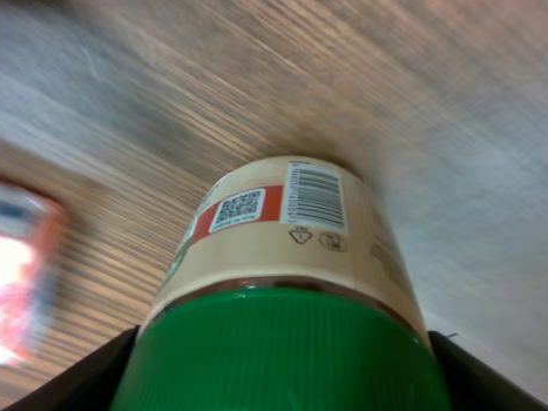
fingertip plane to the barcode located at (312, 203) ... 0.015 meters
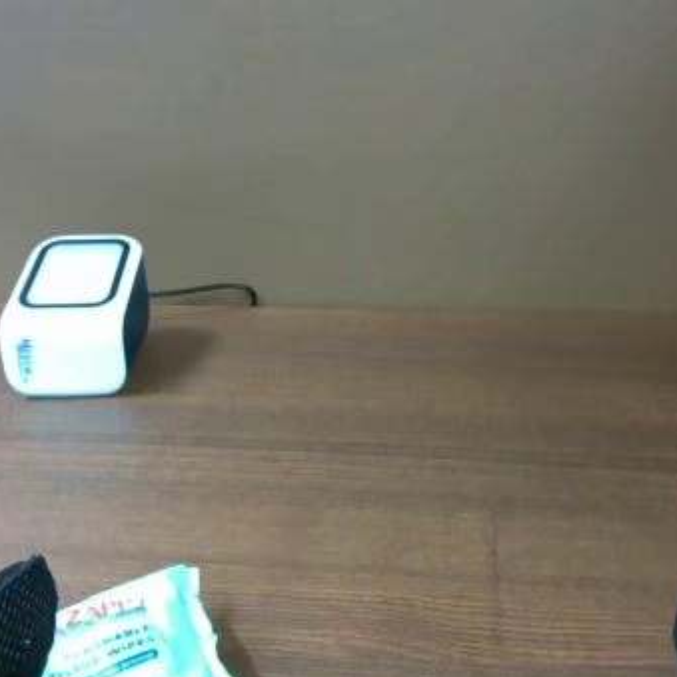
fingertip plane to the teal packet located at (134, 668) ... 0.102 meters
